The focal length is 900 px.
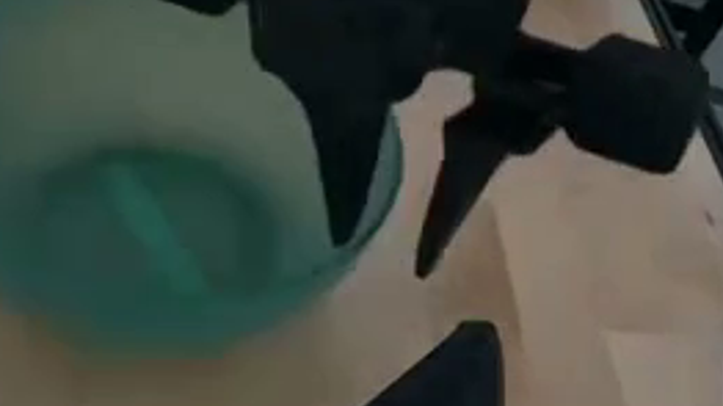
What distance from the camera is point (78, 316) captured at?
1.016 ft

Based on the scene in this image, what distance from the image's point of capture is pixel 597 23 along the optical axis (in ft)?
1.992

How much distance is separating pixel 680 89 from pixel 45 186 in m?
0.252

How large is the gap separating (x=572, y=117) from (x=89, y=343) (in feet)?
0.626

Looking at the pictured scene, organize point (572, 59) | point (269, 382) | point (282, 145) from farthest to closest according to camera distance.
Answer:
point (282, 145), point (269, 382), point (572, 59)

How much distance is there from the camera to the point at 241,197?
15.86 inches

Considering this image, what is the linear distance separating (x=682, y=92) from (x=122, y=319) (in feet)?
0.629

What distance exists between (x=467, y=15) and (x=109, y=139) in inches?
7.76

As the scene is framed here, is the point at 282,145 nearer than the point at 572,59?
No

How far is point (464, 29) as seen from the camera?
0.263 meters

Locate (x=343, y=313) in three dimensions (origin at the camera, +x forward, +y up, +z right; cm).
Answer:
(38.1, -4.6, -0.6)

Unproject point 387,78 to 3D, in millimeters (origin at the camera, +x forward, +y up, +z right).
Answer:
(243, 33, 8)

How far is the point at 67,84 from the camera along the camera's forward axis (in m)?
0.386

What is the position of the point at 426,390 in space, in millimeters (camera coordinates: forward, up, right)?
(84, -18, 6)

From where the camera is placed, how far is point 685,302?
435 mm

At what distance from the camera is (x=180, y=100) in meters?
0.405

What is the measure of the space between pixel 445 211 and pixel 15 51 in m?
0.175

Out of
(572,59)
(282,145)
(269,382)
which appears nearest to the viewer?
(572,59)

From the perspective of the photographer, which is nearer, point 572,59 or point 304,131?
point 572,59

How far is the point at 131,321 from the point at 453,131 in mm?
122

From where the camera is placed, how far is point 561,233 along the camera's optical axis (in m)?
0.449

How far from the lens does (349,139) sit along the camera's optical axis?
1.026 feet
